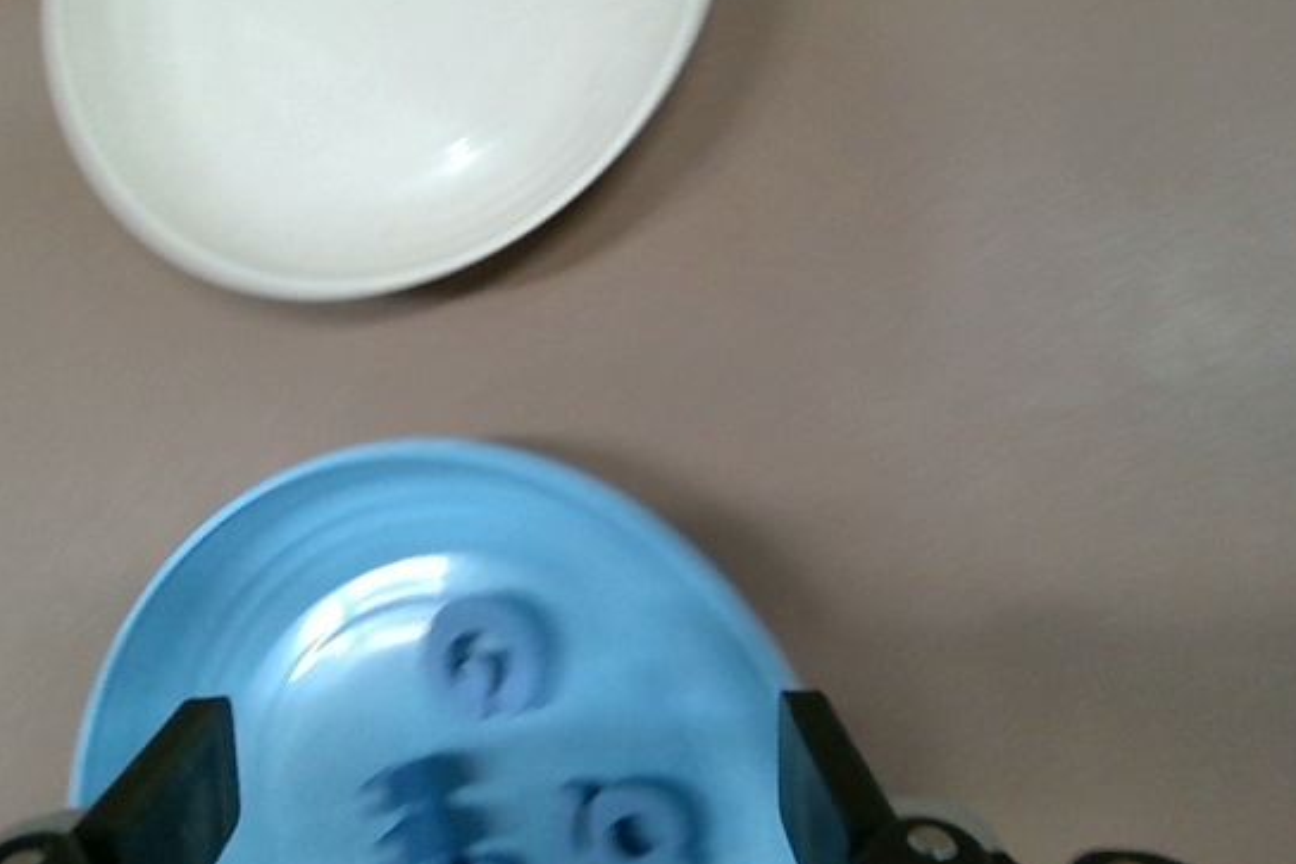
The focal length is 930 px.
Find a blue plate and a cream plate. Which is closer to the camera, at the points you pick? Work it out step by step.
Blue plate: at (296, 605), depth: about 24.4 cm
Cream plate: at (360, 27), depth: about 27.3 cm
Comparison: 24.4 < 27.3
Closer to the camera: blue plate
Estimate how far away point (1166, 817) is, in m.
0.200
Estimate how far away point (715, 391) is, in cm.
23.6
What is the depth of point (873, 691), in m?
0.218
